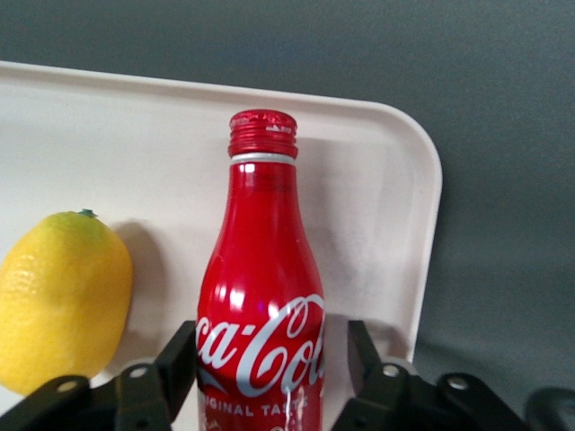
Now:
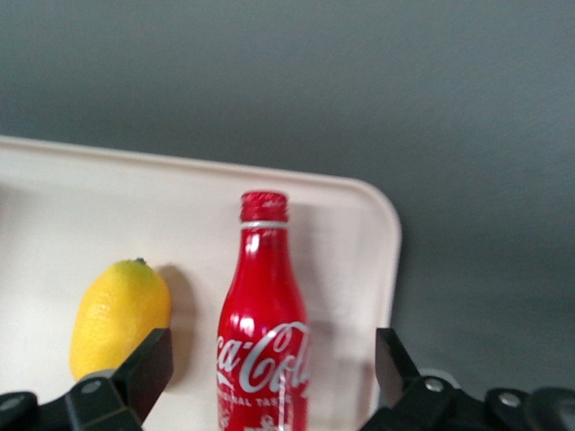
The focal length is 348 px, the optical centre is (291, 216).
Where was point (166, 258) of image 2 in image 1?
[126, 212]
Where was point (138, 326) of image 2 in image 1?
[79, 300]
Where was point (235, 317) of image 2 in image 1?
[225, 290]
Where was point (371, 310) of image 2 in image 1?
[399, 280]
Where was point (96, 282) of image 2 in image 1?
[17, 239]
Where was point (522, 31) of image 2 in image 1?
out of view
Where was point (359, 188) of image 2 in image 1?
[390, 117]
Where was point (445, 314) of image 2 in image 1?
[496, 284]
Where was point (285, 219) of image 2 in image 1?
[292, 152]
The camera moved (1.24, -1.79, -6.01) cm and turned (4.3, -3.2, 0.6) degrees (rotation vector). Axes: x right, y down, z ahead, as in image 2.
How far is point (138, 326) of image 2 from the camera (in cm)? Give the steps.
Same point in image 1: (79, 300)
Lens distortion: small
Corrected for the turn = (79, 300) rotated by (-4.3, 3.2, -0.6) degrees = (102, 327)
Parallax in x = 102 − 138 = -36 px
Pixels from centre = 102 − 291 = -189 px
Depth = (focal length × move right − pixels from centre × move ahead) / parallax = (348 × 1.24 − (-189) × (-6.01)) / (-36) = (431.52 − 1135.89) / (-36) = -704.37 / (-36) = 19.6 cm
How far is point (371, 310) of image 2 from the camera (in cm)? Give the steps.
Same point in image 1: (399, 280)
Lens distortion: small
Corrected for the turn = (399, 280) rotated by (-4.3, 3.2, -0.6) degrees = (424, 308)
Parallax in x = 424 − 371 = 53 px
Pixels from centre = 424 − 291 = 133 px
Depth = (focal length × move right − pixels from centre × move ahead) / parallax = (348 × 1.24 − 133 × (-6.01)) / 53 = (431.52 − (-799.33)) / 53 = 1230.85 / 53 = 23.2 cm
